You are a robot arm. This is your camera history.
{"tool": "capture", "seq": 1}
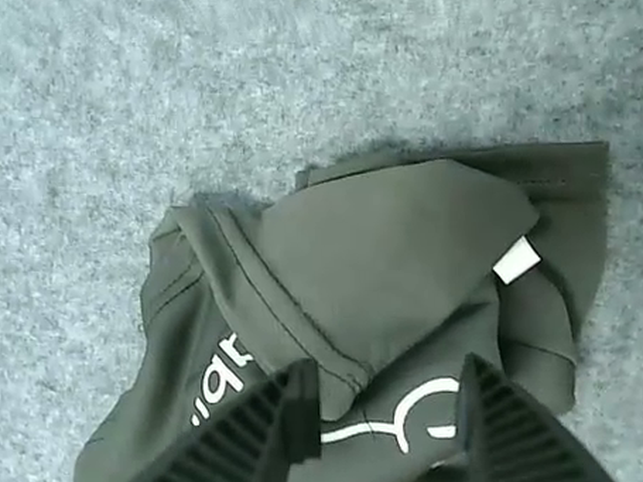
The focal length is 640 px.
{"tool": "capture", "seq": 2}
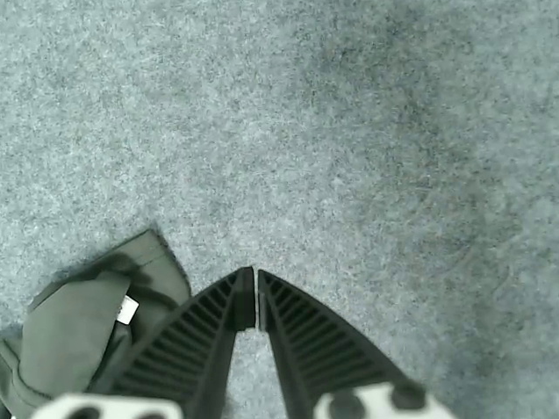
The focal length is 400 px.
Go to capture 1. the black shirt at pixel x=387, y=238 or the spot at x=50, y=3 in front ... The black shirt at pixel x=387, y=238.
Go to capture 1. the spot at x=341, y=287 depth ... 19.3 centimeters.
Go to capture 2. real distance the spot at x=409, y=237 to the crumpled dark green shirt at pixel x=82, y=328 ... 20.0 centimeters.
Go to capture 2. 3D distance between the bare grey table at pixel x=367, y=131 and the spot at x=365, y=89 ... 2.4 centimeters.
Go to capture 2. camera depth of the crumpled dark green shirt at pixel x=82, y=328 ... 22.8 centimeters.
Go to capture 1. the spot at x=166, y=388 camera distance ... 21.9 centimeters.
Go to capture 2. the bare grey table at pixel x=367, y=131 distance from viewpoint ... 23.6 centimeters.
